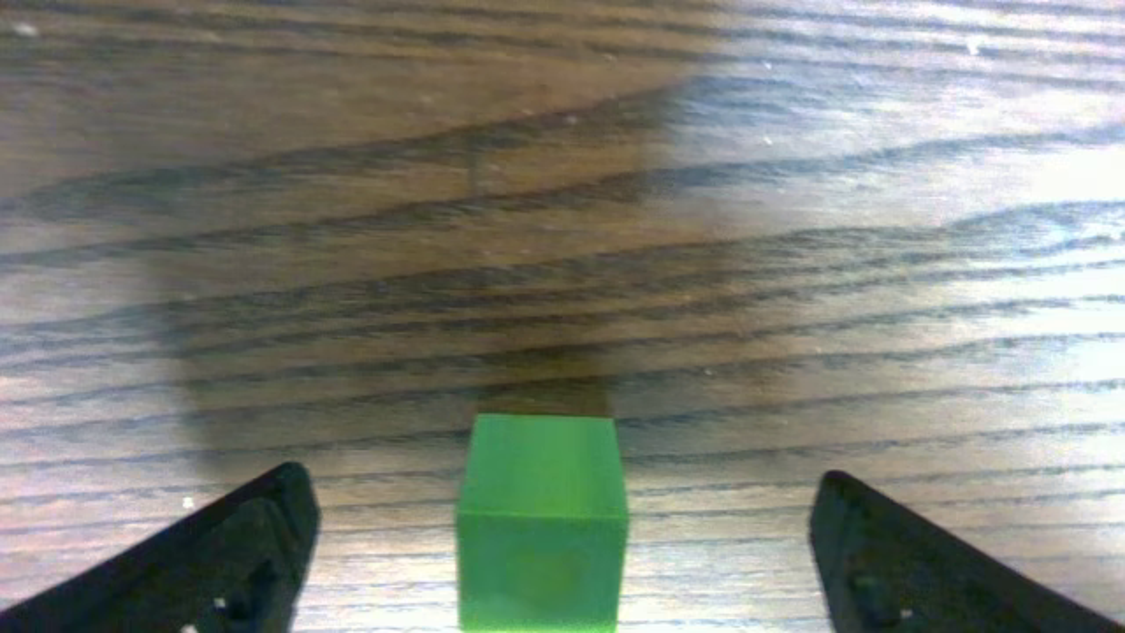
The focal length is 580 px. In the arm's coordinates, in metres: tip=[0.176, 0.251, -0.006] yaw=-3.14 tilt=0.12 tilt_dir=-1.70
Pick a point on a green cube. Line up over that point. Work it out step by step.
Green cube: pixel (540, 510)
Going straight down, the gripper lands at: (561, 499)
Gap right in the image ≈ -0.003 m
Gap up in the image ≈ 0.009 m
Image right, in the arm's axes = (cos(yaw), sin(yaw)) = (cos(-3.14), sin(-3.14)) = (-1.000, -0.002)
Image up, in the arm's axes = (-sin(yaw), cos(yaw)) = (0.002, -1.000)
Move = gap right × image right + gap up × image up = -0.003 × (-1.000, -0.002) + 0.009 × (0.002, -1.000) = (0.003, -0.009) m
New position = tip + move = (0.176, 0.251) + (0.003, -0.009) = (0.179, 0.242) m
Distance to move = √(0.003² + (-0.009)²) = 0.009 m
Already lined up (within 0.02 m)? 0.009 < 0.02, so yes
